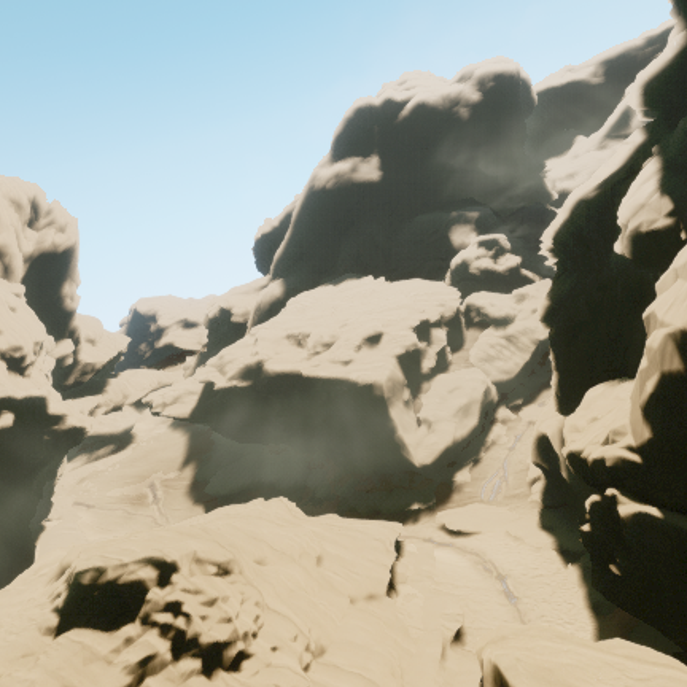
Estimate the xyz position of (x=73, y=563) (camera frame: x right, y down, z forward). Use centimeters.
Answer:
(-1049, 845, 2030)

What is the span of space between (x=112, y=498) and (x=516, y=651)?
73.2 m

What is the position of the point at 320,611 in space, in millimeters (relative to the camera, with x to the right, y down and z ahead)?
(-1071, 11878, 23949)

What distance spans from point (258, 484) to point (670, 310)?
165 feet

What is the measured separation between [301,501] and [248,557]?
29.8 metres

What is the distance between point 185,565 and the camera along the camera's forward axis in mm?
19813

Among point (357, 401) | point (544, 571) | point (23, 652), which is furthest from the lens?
point (357, 401)

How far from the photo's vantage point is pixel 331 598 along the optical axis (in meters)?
25.2

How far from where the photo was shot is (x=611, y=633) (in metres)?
25.3

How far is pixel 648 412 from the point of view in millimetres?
16823

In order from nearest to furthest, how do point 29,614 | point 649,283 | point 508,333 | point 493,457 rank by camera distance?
1. point 29,614
2. point 649,283
3. point 493,457
4. point 508,333

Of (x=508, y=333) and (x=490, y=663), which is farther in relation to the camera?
(x=508, y=333)

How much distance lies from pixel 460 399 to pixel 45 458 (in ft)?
127

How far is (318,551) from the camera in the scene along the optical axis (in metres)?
27.4

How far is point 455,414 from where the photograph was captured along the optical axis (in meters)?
45.1

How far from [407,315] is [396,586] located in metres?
28.4

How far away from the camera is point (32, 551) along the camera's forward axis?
48461mm

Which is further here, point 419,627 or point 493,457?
point 493,457

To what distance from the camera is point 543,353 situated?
52094 mm

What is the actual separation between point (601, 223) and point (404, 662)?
23.2m

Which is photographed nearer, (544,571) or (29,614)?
(29,614)

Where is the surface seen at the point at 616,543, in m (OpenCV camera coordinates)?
(9.08, 6.56, 17.92)

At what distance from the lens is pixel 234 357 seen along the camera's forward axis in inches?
2195
